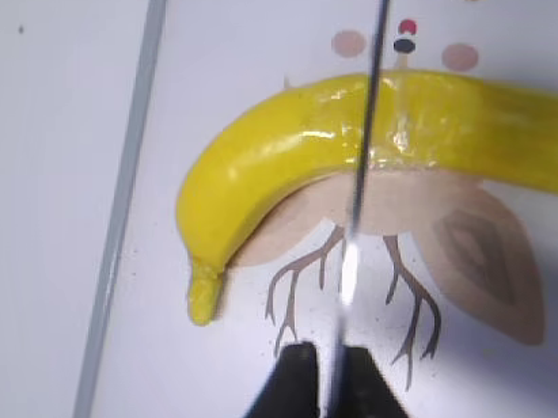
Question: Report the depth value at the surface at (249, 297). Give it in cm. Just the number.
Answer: 25.7

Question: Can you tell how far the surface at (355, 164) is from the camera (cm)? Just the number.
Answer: 23.5

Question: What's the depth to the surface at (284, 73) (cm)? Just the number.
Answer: 25.2

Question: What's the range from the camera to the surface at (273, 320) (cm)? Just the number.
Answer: 25.3

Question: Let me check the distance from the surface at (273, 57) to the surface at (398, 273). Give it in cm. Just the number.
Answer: 9.3

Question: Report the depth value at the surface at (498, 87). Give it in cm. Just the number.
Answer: 22.3

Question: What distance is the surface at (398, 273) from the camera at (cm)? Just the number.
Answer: 24.0

